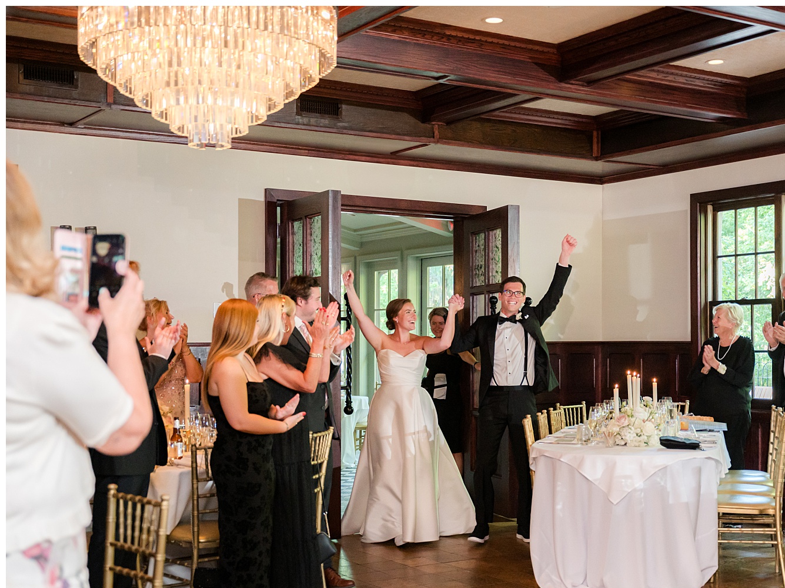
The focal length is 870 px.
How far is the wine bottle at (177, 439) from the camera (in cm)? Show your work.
Opposite edges: (177, 417), (173, 460)
True size ≈ 23.9 cm
Size in pixels = √((177 - 173)² + (460 - 417)²) = 43 px
Distance = focal length × true size / size in pixels = 870 × 23.9 / 43 = 483.6 cm
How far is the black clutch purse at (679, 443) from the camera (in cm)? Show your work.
Opposite edges: (659, 442), (700, 442)
True size ≈ 22.6 cm
Size in pixels = 700 - 659 = 41 px
Distance = focal length × true size / size in pixels = 870 × 22.6 / 41 = 479.6 cm
